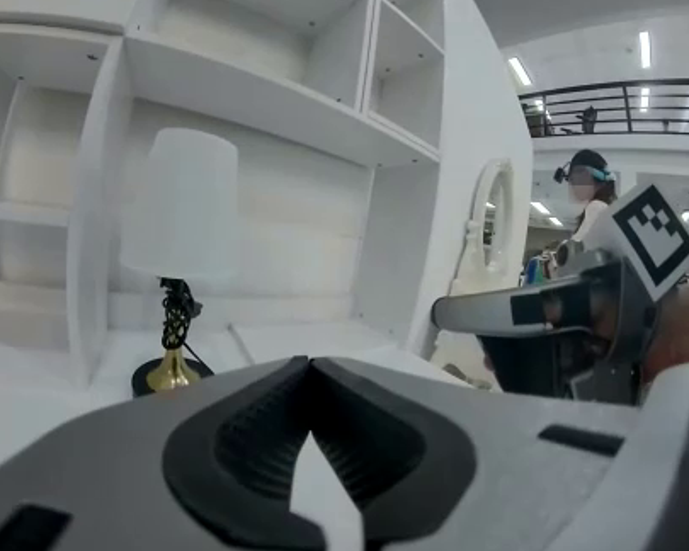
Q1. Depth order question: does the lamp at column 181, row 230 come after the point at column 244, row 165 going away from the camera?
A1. no

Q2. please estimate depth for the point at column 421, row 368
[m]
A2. 0.618

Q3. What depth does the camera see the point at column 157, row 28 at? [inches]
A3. 11.3

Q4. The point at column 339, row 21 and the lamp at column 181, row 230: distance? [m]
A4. 0.607

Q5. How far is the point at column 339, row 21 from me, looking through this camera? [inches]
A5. 17.0

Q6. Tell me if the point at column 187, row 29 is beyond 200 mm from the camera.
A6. yes

